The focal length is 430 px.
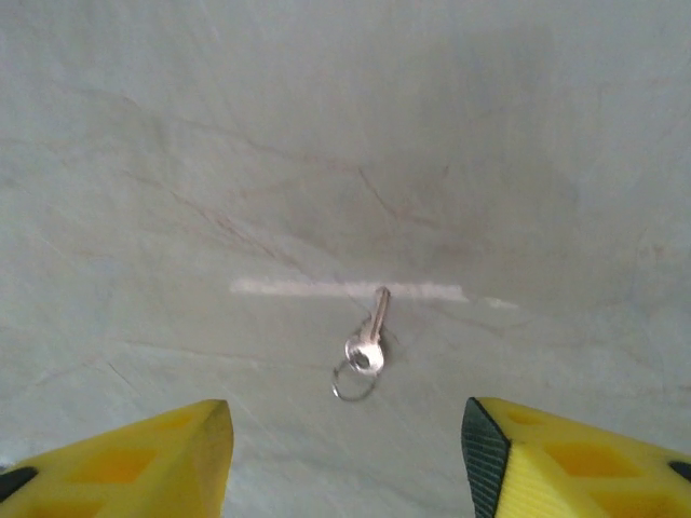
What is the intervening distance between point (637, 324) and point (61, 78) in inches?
7.41

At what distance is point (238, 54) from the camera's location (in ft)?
0.384

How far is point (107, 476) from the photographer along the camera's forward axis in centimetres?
7.1

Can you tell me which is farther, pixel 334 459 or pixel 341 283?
pixel 334 459

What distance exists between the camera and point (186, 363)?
167mm

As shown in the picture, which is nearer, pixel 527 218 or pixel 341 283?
pixel 527 218

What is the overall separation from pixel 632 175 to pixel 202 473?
0.114 metres

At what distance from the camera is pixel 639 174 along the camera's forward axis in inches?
3.94

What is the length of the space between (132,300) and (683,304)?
0.582 ft

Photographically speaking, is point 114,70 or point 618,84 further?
point 114,70

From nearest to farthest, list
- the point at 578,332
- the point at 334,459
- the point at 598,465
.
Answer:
1. the point at 598,465
2. the point at 578,332
3. the point at 334,459

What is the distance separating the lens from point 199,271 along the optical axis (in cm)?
14.9

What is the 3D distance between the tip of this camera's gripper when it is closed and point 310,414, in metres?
0.070

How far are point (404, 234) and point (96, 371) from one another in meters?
0.151

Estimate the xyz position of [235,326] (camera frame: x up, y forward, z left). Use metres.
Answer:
(-0.024, 0.153, 0.038)

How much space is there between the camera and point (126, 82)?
0.130 metres

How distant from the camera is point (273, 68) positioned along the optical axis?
0.116 metres

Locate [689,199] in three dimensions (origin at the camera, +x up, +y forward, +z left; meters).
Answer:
(0.015, 0.099, -0.082)

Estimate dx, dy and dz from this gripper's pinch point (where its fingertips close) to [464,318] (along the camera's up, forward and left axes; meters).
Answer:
(0.018, 0.034, -0.036)

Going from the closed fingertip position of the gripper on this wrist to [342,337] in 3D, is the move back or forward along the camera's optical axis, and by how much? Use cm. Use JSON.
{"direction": "forward", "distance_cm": 4.9}

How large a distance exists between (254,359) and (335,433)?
0.041 m

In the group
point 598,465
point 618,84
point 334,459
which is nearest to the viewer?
point 598,465

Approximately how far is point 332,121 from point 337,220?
0.093ft

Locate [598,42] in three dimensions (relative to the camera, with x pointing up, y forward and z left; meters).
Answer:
(0.048, 0.093, -0.057)

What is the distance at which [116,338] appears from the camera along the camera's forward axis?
17.4 cm

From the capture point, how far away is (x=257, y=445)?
17.3cm

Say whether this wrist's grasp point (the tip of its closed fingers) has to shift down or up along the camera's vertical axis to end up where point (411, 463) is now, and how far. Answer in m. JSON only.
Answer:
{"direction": "down", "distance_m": 0.039}
